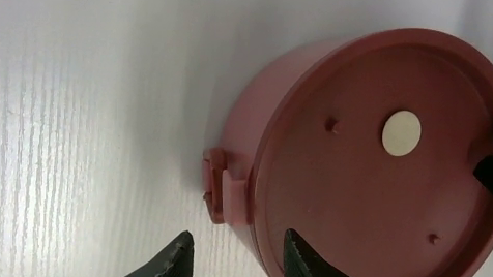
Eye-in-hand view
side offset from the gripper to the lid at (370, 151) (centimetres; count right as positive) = 6.3
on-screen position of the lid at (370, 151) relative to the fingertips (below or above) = above
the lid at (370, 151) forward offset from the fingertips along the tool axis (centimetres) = 5.2
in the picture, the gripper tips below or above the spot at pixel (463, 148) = below
